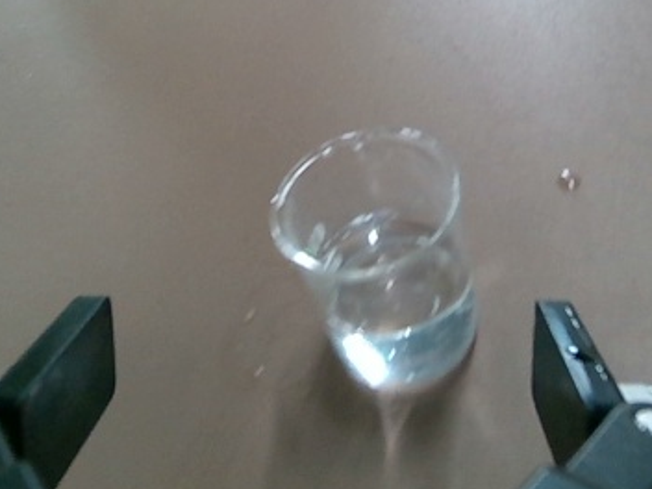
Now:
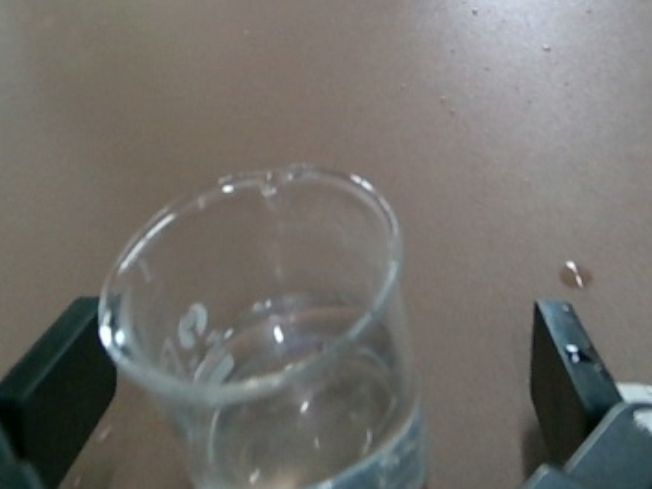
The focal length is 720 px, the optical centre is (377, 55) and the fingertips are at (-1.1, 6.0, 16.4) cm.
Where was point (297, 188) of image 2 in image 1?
[374, 143]
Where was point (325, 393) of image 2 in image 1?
[406, 277]
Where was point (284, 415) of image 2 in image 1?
[378, 292]
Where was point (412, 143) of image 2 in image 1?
[435, 86]
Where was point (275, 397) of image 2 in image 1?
[371, 282]
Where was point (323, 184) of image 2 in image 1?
[393, 139]
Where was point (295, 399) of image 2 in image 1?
[384, 282]
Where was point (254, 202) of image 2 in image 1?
[349, 157]
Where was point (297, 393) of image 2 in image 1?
[382, 279]
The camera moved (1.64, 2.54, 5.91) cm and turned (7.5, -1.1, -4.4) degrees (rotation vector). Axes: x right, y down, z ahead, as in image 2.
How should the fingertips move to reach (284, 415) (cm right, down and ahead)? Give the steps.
In image 1: (378, 292)
Lens distortion: small
Without the rotation = (378, 292) rotated by (-7.5, 1.1, 4.4) degrees = (369, 402)
Shift in x = 369 - 284 = 85 px
Pixels from centre = 369 - 377 = -8 px
Depth = (focal length * move right - pixels from centre * move ahead) / shift = (720 * 1.64 - (-8) * 5.91) / 85 = (1180.8 - (-47.28)) / 85 = 1228.08 / 85 = 14.4 cm
Right of the camera = (x - centre x) * depth / focal length = (284 - 377) * 14.4 / 720 = -1.9 cm
Down from the camera = (y - centre y) * depth / focal length = (415 - 55) * 14.4 / 720 = 7.2 cm
Offset = (right, down, depth) - fingertips = (-1.9, 7.2, 14.4) - (-1.1, 6.0, 16.4) = (-0.8, 1.2, -2.0) cm
Would the fingertips close on that exact spot? maybe
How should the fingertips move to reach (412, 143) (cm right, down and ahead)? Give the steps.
In image 1: (435, 86)
Lens distortion: small
Without the rotation = (435, 86) rotated by (-7.5, 1.1, 4.4) degrees = (444, 187)
Shift in y = 187 - 143 = 44 px
Pixels from centre = 187 - 55 = 132 px
Depth = (focal length * move down - pixels from centre * move ahead) / shift = (720 * 2.54 - 132 * 5.91) / 44 = (1828.8 - 780.12) / 44 = 1048.68 / 44 = 23.8 cm
Right of the camera = (x - centre x) * depth / focal length = (412 - 377) * 23.8 / 720 = 1.2 cm
Down from the camera = (y - centre y) * depth / focal length = (143 - 55) * 23.8 / 720 = 2.9 cm
Offset = (right, down, depth) - fingertips = (1.2, 2.9, 23.8) - (-1.1, 6.0, 16.4) = (2.3, -3.1, 7.4) cm
Would the fingertips close on that exact spot? no
